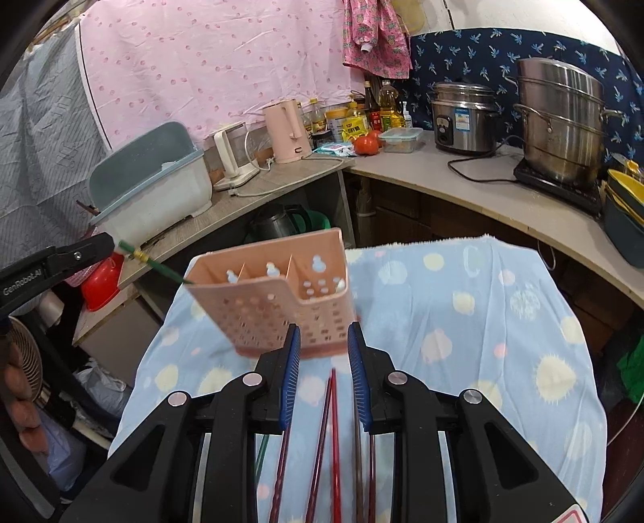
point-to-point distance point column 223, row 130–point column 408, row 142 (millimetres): 628
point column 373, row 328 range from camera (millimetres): 325
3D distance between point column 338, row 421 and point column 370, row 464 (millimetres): 64
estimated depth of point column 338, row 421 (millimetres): 240
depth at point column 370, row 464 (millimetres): 194
